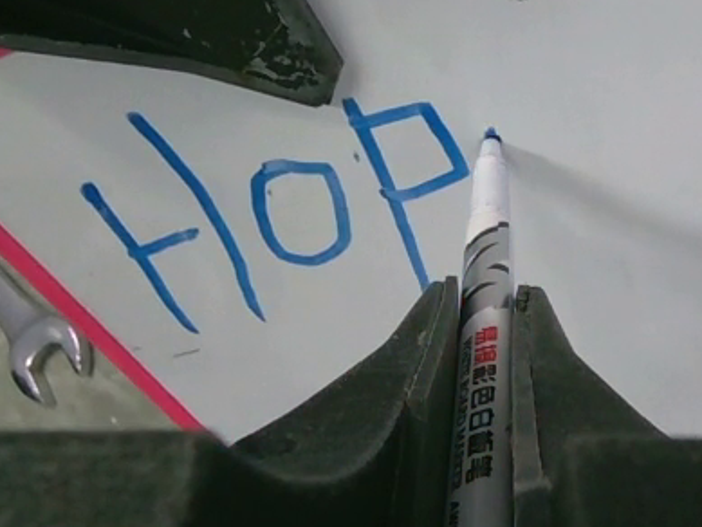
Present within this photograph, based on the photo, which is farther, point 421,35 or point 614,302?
point 614,302

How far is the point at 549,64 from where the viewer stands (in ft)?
0.551

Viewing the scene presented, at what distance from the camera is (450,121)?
18.1 centimetres

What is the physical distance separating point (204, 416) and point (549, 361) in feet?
0.594

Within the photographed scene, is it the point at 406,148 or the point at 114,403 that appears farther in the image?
the point at 114,403

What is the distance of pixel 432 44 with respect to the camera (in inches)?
6.64

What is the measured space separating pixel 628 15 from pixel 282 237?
0.103m

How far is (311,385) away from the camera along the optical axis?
247mm

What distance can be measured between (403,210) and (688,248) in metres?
0.077

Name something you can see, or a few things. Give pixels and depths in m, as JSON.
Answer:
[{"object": "marker", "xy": [484, 199], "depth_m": 0.164}]

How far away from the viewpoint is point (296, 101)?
0.579 feet

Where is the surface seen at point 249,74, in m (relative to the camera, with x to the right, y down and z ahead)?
(-0.020, -0.040, 0.170)

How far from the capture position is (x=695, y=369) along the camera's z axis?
22.9 centimetres

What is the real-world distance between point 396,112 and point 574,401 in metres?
0.109

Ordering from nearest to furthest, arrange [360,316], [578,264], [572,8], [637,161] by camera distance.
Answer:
1. [572,8]
2. [637,161]
3. [578,264]
4. [360,316]

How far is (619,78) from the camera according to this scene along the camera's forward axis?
168 mm

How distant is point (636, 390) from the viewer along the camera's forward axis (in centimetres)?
23.7

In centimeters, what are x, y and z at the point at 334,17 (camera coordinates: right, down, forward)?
(-0.3, -5.2, 16.7)
